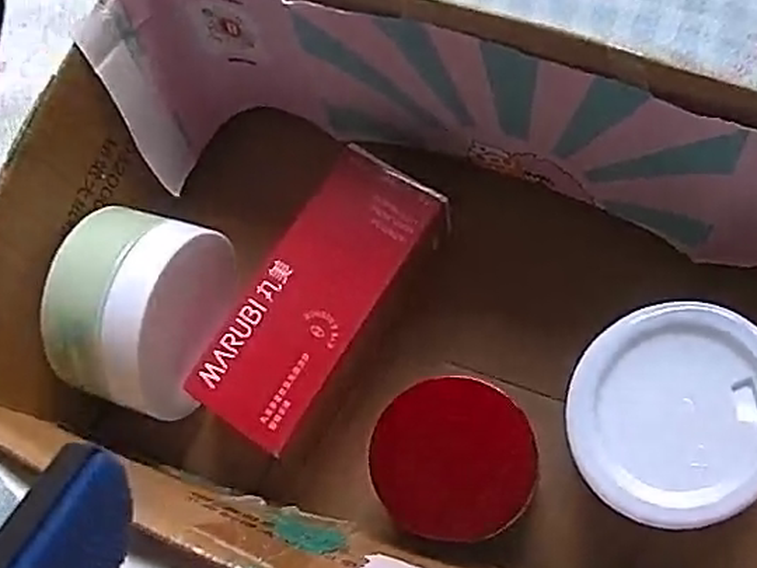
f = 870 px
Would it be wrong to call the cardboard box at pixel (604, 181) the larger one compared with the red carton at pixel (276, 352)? no
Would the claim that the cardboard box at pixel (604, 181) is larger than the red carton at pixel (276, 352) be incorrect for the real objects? no
